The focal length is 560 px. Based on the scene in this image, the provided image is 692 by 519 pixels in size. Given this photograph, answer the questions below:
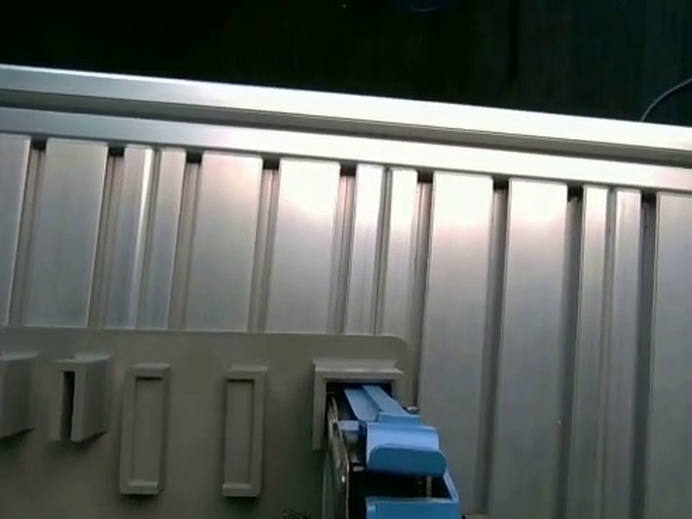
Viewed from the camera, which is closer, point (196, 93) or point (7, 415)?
point (7, 415)

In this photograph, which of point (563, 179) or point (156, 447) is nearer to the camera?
point (156, 447)

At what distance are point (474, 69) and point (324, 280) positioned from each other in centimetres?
97.4

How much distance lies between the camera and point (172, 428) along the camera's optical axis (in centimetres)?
26.0

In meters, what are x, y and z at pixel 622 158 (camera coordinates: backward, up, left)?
(-0.296, 0.054, -0.147)

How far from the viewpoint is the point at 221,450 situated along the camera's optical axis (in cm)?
26.1

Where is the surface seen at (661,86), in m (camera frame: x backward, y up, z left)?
(-1.145, 0.353, -0.646)

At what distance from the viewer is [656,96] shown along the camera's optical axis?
114.2 centimetres

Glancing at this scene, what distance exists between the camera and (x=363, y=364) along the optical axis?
0.27 meters

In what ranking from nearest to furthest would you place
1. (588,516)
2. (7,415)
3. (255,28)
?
(7,415) < (588,516) < (255,28)

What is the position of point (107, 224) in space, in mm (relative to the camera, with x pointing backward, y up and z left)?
(-281, 18, 120)

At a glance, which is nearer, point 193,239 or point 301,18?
point 193,239

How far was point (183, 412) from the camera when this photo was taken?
26.1 cm

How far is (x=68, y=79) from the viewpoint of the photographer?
0.29m

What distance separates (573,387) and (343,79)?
94.7 centimetres

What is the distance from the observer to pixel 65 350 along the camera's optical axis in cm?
26.3

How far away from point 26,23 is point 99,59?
0.540ft

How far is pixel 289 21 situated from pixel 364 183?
3.148 feet

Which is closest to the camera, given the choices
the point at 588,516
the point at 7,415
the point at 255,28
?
the point at 7,415

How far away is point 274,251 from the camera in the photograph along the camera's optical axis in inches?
11.09

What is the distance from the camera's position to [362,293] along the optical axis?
0.28 m

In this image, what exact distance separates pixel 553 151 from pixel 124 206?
22.4 centimetres

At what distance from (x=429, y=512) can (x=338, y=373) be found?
0.12 m
